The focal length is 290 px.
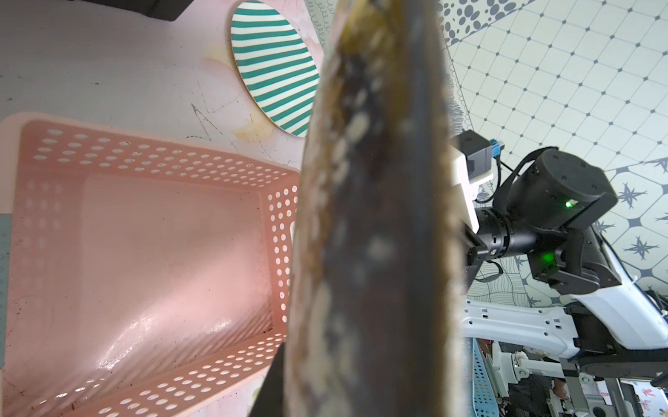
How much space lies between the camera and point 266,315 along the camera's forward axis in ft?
1.286

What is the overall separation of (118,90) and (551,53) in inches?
28.88

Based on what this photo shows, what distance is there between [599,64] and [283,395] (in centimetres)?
75.5

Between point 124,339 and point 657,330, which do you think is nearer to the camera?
point 124,339

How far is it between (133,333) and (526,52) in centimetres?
77.8

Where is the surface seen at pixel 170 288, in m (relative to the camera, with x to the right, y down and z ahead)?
(-0.173, 0.079, 0.298)

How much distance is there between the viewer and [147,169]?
0.281 m

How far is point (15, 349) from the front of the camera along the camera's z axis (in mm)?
202

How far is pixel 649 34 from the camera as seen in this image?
508 mm

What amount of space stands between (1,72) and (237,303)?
30.4cm

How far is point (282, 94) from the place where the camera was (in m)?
0.517

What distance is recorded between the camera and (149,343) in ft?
0.895

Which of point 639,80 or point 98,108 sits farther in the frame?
point 639,80

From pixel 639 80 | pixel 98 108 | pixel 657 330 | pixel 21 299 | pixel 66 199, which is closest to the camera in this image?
pixel 21 299

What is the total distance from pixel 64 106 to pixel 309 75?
44.3 cm

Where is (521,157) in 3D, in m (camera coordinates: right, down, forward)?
(0.417, -0.110, 0.664)

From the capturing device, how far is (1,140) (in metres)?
0.160

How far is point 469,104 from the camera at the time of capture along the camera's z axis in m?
0.672

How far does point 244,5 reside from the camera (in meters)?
0.480

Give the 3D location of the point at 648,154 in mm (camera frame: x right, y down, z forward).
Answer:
(586, -96, 570)

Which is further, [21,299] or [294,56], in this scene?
[294,56]

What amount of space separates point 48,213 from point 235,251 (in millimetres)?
188

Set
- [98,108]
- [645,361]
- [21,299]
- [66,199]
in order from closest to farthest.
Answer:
[21,299] → [66,199] → [98,108] → [645,361]
